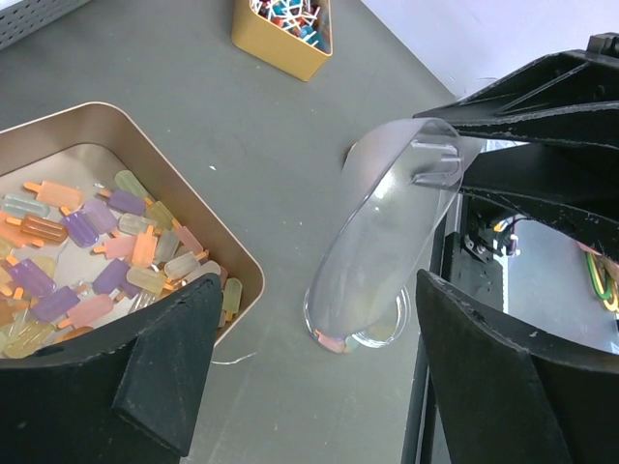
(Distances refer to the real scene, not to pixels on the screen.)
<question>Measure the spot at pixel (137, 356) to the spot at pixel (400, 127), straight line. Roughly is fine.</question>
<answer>15cm</answer>
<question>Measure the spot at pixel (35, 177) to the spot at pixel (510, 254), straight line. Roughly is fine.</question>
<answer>65cm</answer>
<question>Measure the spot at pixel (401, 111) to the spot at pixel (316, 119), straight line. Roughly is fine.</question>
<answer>20cm</answer>
